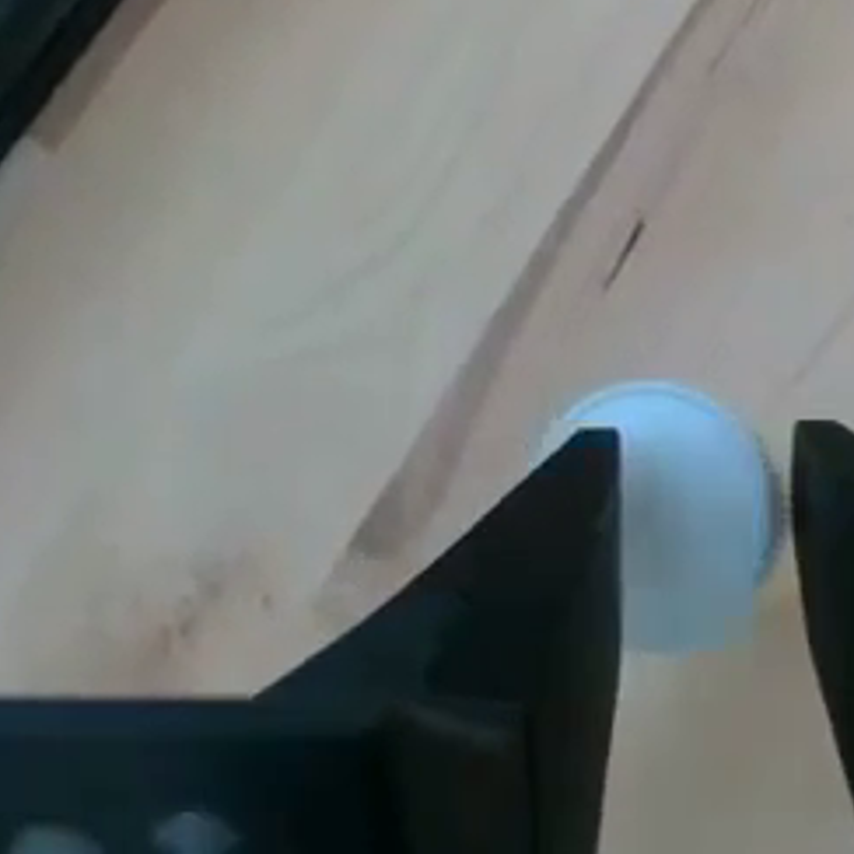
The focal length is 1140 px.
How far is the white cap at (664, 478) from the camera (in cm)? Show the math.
Actual size ≈ 2.7 cm
Endpoints: (620, 382), (738, 636)
Size in pixels = sqrt((738 - 620)^2 + (636 - 382)^2) = 280 px
Distance from the camera = focal length * actual size / size in pixels = 1140 * 2.7 / 280 = 11.0 cm
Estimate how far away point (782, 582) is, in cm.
16.7
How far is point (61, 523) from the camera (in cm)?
18.5
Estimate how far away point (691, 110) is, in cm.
19.0
